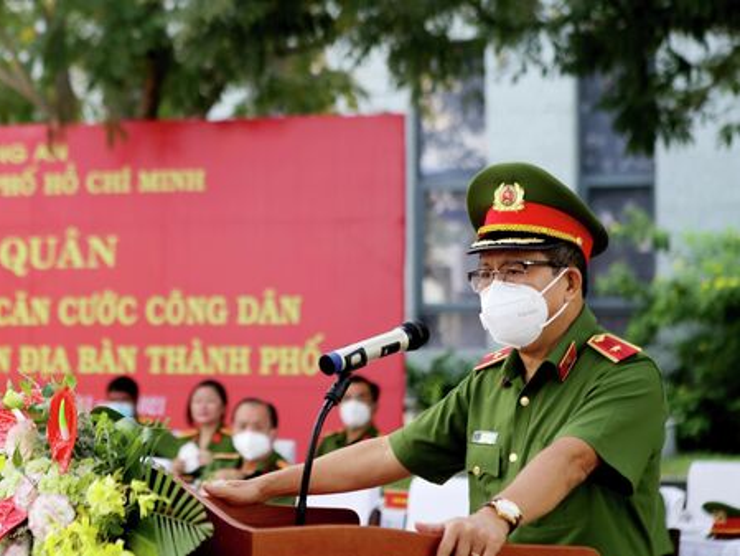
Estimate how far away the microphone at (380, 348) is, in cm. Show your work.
Edge pixels: (319, 367), (429, 329)
True size across the view ≈ 20.6 cm
Size in the image = √((429 − 319)² + (367 − 329)²) = 116 px
Focal length ≈ 2520 px
Distance = focal length × true size ÷ size in the image = 2520 × 20.6 ÷ 116 = 447.5 cm
